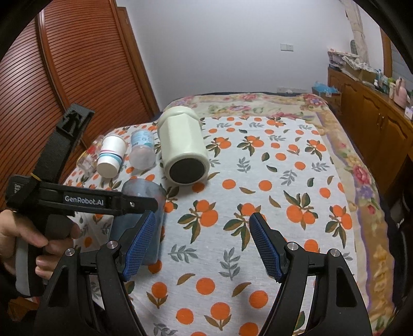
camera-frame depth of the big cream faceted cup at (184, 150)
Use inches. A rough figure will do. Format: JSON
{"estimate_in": 8}

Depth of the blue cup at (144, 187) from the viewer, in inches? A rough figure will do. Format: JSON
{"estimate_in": 8}

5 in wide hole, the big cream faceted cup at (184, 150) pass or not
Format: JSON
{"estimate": true}

